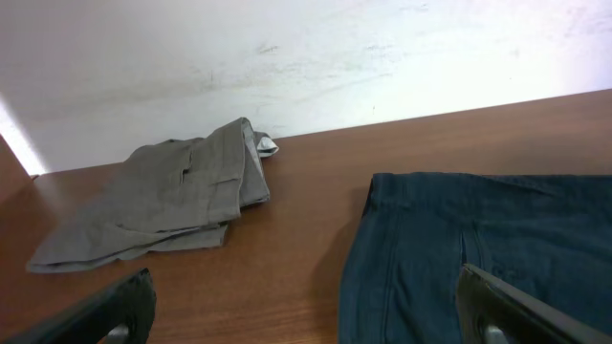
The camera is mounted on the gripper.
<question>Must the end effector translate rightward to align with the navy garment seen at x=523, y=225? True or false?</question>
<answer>true</answer>
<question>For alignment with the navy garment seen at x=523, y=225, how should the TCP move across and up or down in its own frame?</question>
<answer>21.6 cm to the right, then 11.1 cm down</answer>
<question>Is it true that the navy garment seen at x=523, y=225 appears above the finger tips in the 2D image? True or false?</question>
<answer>true</answer>
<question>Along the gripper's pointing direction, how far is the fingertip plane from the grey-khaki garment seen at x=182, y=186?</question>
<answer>30.7 cm</answer>
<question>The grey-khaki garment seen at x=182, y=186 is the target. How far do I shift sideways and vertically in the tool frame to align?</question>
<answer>17.4 cm to the left, then 13.5 cm down</answer>
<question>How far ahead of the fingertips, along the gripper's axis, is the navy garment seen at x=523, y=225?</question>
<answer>18.2 cm</answer>
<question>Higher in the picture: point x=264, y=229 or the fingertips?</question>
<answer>point x=264, y=229</answer>
